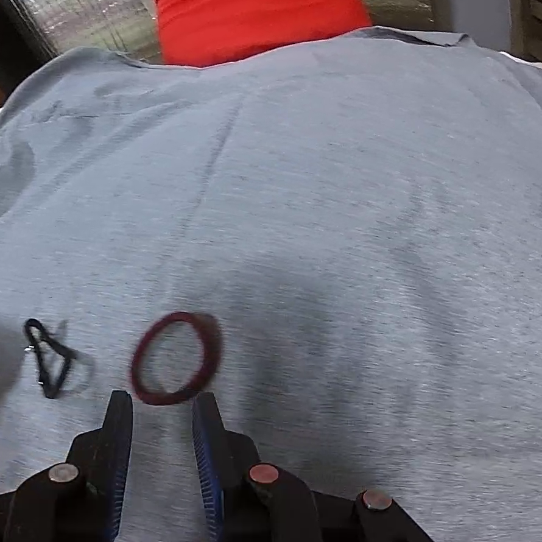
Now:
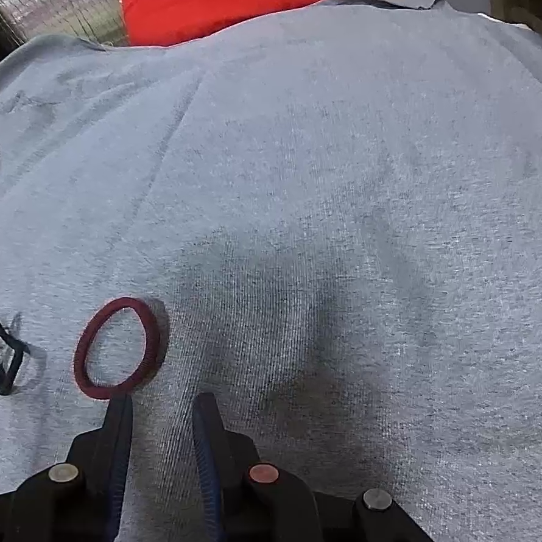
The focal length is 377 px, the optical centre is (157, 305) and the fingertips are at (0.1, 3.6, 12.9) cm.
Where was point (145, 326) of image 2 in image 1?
[200, 340]
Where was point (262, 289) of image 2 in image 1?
[309, 310]
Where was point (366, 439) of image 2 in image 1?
[397, 445]
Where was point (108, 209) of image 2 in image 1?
[154, 226]
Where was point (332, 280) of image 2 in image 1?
[370, 305]
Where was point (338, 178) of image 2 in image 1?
[375, 213]
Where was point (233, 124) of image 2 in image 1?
[276, 153]
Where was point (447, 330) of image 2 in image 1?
[466, 353]
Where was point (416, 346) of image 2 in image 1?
[440, 366]
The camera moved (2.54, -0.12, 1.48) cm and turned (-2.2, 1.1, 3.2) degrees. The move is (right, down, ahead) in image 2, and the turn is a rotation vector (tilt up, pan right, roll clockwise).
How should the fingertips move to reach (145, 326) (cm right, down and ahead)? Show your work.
Same point in image 1: (200, 340)
Lens distortion: small
With the camera's turn undone = (200, 340) rotated by (2.2, -1.1, -3.2) degrees = (194, 323)
Shift in x = 194 − 145 = 49 px
Pixels from centre = 194 − 157 = 37 px
Depth = (focal length × move right − pixels from centre × move ahead) / shift = (377 × 2.54 − 37 × 1.48) / 49 = (957.58 − 54.76) / 49 = 902.82 / 49 = 18.4 cm
Right of the camera = (x − centre x) × depth / focal length = (145 − 157) × 18.4 / 377 = -0.6 cm
Down from the camera = (y − centre y) × depth / focal length = (326 − 305) × 18.4 / 377 = 1.0 cm
Offset = (right, down, depth) − fingertips = (-0.6, 1.0, 18.4) − (0.1, 3.6, 12.9) = (-0.7, -2.6, 5.5) cm
If I closed now, would that point be between the fingertips? no
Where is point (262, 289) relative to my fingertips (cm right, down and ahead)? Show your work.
Same point in image 1: (309, 310)
Lens distortion: too large to triangulate
Estimated depth ≈ 16.9 cm
Right of the camera = (x − centre x) × depth / focal length = (262 − 157) × 16.9 / 377 = 4.7 cm
Down from the camera = (y − centre y) × depth / focal length = (289 − 305) × 16.9 / 377 = -0.7 cm
Offset = (right, down, depth) − fingertips = (4.7, -0.7, 16.9) − (0.1, 3.6, 12.9) = (4.6, -4.3, 4.0) cm
If I closed now, would that point be between the fingertips? no
